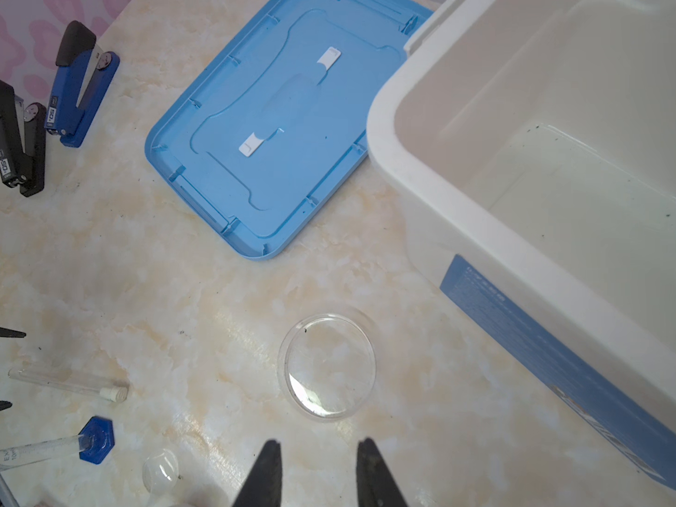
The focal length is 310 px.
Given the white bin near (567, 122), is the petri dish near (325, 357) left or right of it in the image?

left

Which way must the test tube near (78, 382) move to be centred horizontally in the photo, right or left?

right

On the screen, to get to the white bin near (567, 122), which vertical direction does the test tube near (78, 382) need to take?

up

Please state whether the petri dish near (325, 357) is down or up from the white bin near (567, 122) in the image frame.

down

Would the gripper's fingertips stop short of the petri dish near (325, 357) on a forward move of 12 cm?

yes

